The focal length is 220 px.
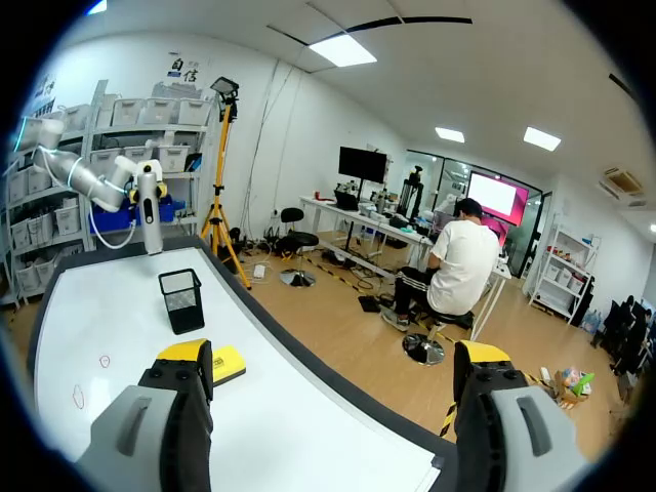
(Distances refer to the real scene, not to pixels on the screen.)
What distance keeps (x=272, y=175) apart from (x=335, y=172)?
1.289 meters

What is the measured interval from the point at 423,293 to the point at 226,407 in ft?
4.449

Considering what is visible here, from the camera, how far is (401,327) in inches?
66.00

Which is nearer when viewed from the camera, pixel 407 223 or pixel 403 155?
pixel 407 223

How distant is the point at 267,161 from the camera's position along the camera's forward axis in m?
2.600

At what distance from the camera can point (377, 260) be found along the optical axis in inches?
126.55

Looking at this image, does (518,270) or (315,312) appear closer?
(315,312)

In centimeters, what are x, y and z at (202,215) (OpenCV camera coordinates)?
(-144.2, -38.7, 205.2)

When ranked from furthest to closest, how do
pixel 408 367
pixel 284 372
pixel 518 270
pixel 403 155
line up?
pixel 403 155 > pixel 518 270 > pixel 408 367 > pixel 284 372

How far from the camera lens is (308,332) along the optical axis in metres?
1.506

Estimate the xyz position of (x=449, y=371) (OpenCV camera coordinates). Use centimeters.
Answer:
(86.2, 89.5, 125.2)

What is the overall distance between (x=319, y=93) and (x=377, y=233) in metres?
2.510

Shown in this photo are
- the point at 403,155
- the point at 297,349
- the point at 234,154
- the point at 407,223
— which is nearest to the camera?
the point at 297,349

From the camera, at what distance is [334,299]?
198.2 cm

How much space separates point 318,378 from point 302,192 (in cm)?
316.8

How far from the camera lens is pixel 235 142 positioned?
85.64 inches

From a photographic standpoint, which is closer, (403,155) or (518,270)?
(518,270)

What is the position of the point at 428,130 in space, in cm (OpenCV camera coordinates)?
(212.1, -266.3, 392.0)

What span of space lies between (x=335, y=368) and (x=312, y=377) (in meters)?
1.054

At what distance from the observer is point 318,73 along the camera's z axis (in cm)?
247.4

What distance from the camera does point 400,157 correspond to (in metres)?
5.105

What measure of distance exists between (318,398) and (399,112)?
4.494m

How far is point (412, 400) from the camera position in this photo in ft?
3.342
